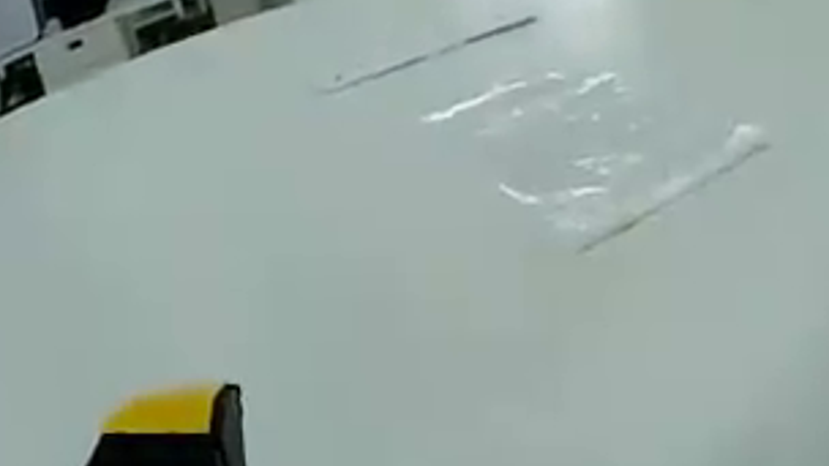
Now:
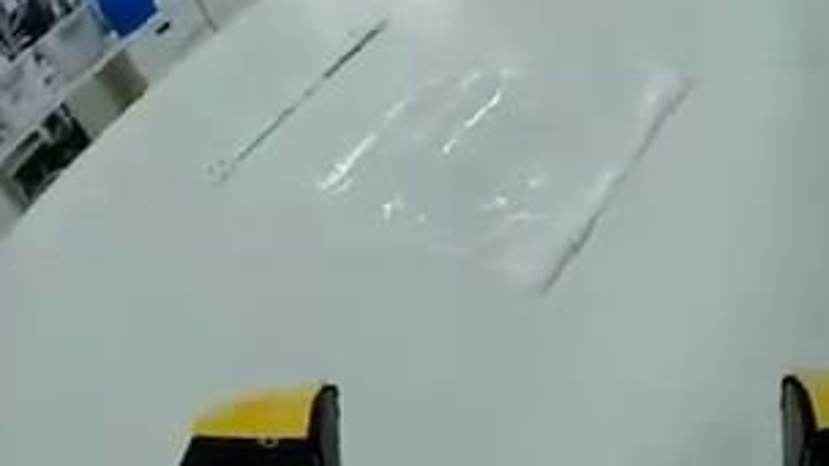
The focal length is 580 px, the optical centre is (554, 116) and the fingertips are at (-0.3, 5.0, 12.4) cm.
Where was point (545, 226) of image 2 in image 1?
[611, 203]
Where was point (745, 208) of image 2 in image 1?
[777, 247]
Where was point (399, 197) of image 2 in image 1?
[491, 148]
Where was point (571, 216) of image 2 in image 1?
[637, 202]
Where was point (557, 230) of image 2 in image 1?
[617, 210]
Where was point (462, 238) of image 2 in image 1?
[535, 191]
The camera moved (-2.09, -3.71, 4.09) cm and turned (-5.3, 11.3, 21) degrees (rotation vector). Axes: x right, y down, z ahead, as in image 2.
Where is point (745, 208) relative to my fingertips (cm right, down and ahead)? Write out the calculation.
Same point in image 1: (777, 247)
Lens distortion: noticeable, but triangulation still works here
Without the rotation = (777, 247) rotated by (5.3, -11.3, -21) degrees = (674, 124)
Parallax in y = 124 - 208 = -84 px
Pixels from centre = 124 - 116 = 8 px
Depth = (focal length × move down - pixels from centre × move ahead) / parallax = (580 × (-3.71) - 8 × 4.09) / (-84) = (-2151.8 - 32.72) / (-84) = -2184.52 / (-84) = 26.0 cm
Right of the camera ≈ 9.0 cm
Down from the camera ≈ 4.3 cm
From the fingertips = (right, down, depth) - fingertips = (9.0, 4.3, 26.0) - (-0.3, 5.0, 12.4) = (9.3, -0.7, 13.6) cm
Would the fingertips close on that exact spot? no
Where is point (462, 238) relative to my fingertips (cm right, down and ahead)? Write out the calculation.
Same point in image 1: (535, 191)
Lens distortion: small
Without the rotation = (535, 191) rotated by (5.3, -11.3, -21) degrees = (441, 162)
Parallax in y = 162 - 238 = -76 px
Pixels from centre = 162 - 116 = 46 px
Depth = (focal length × move down - pixels from centre × move ahead) / parallax = (580 × (-3.71) - 46 × 4.09) / (-76) = (-2151.8 - 188.14) / (-76) = -2339.94 / (-76) = 30.8 cm
Right of the camera ≈ -5.0 cm
Down from the camera ≈ 6.6 cm
From the fingertips = (right, down, depth) - fingertips = (-5.0, 6.6, 30.8) - (-0.3, 5.0, 12.4) = (-4.7, 1.6, 18.4) cm
Would the fingertips close on that exact spot? no
